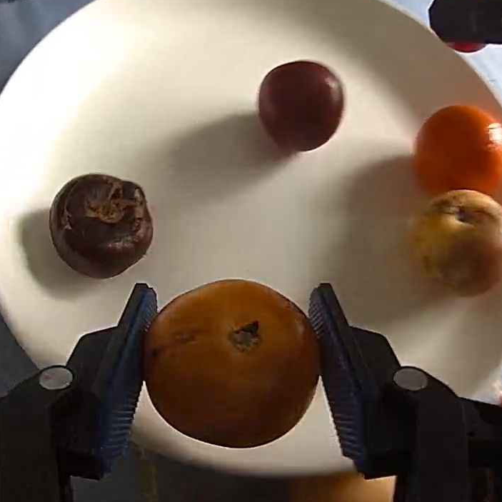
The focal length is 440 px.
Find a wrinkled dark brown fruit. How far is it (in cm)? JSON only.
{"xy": [101, 225], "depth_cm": 15.5}
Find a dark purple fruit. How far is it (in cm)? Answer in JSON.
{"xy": [300, 105], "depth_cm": 18.0}
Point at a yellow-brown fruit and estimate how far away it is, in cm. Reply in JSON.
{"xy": [467, 243], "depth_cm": 14.7}
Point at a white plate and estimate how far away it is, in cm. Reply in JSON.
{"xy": [167, 39], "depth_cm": 23.0}
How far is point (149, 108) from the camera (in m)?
0.211
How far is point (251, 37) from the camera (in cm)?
24.1
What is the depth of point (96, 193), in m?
0.160
